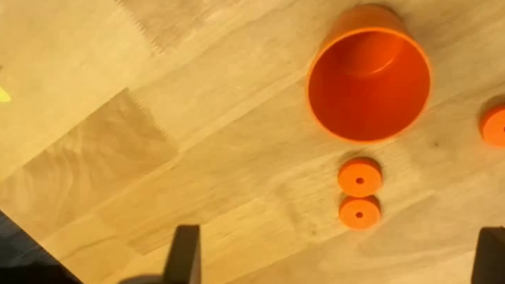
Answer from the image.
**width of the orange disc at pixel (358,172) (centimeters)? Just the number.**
3.7

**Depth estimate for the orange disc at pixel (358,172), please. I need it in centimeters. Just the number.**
44.2

